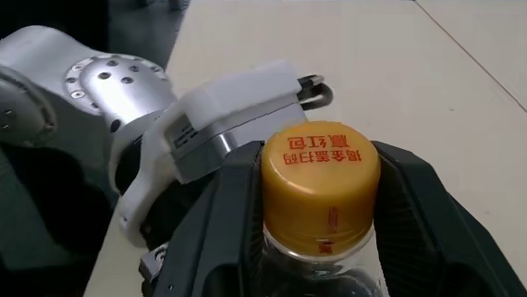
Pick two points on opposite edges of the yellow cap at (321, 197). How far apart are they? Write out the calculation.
Actual size ≈ 3.2 cm
Edge pixels: (321, 121), (321, 255)
Apparent size = 255 - 121 = 134 px
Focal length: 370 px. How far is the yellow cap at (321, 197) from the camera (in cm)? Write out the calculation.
Depth = focal length · actual size / apparent size = 370 · 3.2 / 134 = 8.8 cm
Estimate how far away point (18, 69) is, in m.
0.205
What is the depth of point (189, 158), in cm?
12.4
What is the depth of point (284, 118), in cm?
12.2
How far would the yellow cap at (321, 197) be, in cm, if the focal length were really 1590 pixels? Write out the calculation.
Depth = focal length · actual size / apparent size = 1590 · 3.2 / 134 = 38.0 cm
